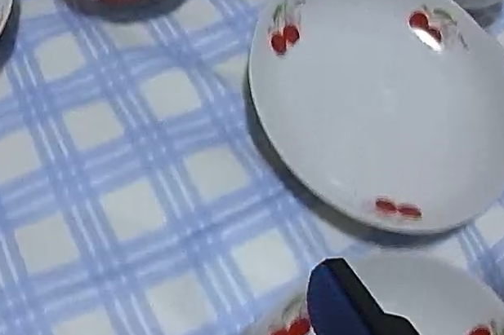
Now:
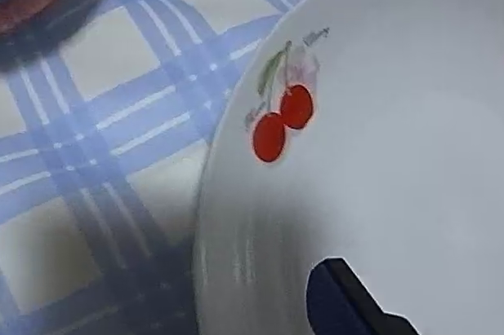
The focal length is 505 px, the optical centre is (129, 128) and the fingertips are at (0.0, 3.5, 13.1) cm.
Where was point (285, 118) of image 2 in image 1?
[285, 37]
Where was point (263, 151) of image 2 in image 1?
[276, 48]
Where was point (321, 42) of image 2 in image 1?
[302, 6]
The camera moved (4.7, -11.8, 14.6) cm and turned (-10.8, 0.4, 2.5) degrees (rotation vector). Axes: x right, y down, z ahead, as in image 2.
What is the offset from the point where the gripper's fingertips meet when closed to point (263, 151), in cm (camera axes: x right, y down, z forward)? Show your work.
In image 1: (276, 48)
Lens distortion: small
Without the rotation = (276, 48) rotated by (10.8, -0.4, -2.5) degrees = (274, -60)
Shift in y = -60 - 151 = -211 px
Pixels from centre = -60 - 128 = -188 px
Depth = (focal length * move down - pixels from centre * move ahead) / shift = (505 * (-11.8) - (-188) * 14.6) / (-211) = (-5959 - (-2744.8)) / (-211) = -3214.2 / (-211) = 15.2 cm
Right of the camera = (x - centre x) * depth / focal length = (263 - 129) * 15.2 / 505 = 4.0 cm
Down from the camera = (y - centre y) * depth / focal length = (151 - 128) * 15.2 / 505 = 0.7 cm
Offset = (right, down, depth) - fingertips = (4.0, 0.7, 15.2) - (0.0, 3.5, 13.1) = (4.0, -2.8, 2.1) cm
Between the fingers? no
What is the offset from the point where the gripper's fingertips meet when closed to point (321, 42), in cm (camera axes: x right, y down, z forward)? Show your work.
In image 1: (302, 6)
Lens distortion: too large to triangulate
Estimated depth ~ 14.9 cm
Right of the camera ~ 6.0 cm
Down from the camera ~ -2.7 cm
Offset = (right, down, depth) - fingertips = (6.0, -2.7, 14.9) - (0.0, 3.5, 13.1) = (6.0, -6.2, 1.8) cm
Between the fingers? no
